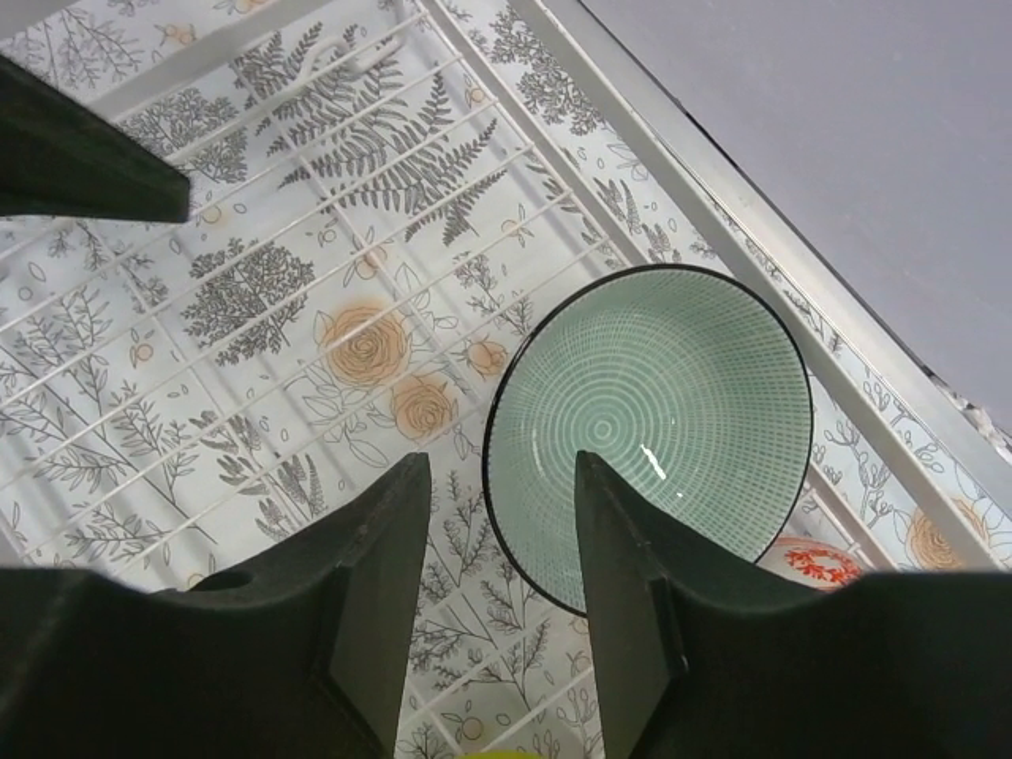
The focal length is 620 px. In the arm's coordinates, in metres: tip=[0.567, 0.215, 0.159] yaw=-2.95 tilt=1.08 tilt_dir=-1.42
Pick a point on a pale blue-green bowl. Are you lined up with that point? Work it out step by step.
Pale blue-green bowl: pixel (666, 372)
Where the gripper would land if lowered vertically: (494, 474)
Error right in the picture ~ 0.059 m
Error up in the picture ~ 0.036 m
Picture right, in the arm's axes = (cos(yaw), sin(yaw)) = (cos(-2.95), sin(-2.95)) = (-0.982, -0.190)
Picture up, in the arm's axes = (-sin(yaw), cos(yaw)) = (0.190, -0.982)
Move = error right * picture right + error up * picture up = 0.059 * (-0.982, -0.190) + 0.036 * (0.190, -0.982) = (-0.051, -0.047) m
Target = tip + move = (0.567, 0.215) + (-0.051, -0.047) = (0.516, 0.168) m
Distance to move = sqrt((-0.051)**2 + (-0.047)**2) = 0.069 m
Lined up (within 0.02 m)? 0.069 >= 0.02, so no
